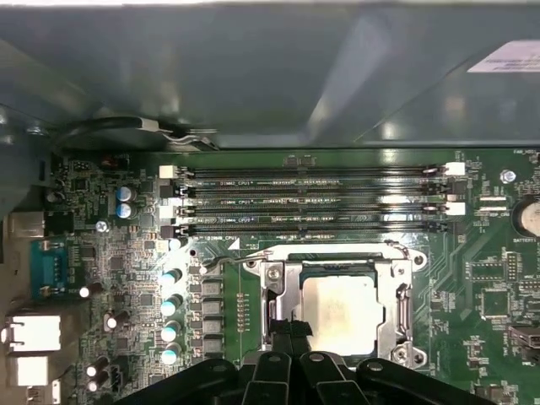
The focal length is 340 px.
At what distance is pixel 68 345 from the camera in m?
0.176

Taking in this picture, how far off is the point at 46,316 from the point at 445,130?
0.209 metres

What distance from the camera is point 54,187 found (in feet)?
0.606

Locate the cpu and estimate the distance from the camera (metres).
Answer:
(340, 314), 0.182 metres

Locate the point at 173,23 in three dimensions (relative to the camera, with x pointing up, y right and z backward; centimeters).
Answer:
(3.8, -2.0, -6.9)

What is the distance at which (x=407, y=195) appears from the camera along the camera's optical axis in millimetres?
187

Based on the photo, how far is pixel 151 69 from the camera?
0.302ft

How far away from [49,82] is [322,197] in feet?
0.442

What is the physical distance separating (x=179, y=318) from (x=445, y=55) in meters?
0.175

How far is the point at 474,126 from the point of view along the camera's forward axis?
0.149 meters

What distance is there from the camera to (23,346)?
158mm

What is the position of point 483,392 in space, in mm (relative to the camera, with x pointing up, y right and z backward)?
(-108, 125, -192)

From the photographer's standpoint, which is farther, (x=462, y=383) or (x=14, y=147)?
(x=462, y=383)

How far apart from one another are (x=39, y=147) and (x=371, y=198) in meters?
0.164

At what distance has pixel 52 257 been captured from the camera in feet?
0.592

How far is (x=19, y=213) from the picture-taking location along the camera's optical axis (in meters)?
0.161

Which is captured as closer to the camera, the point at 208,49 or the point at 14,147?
the point at 208,49
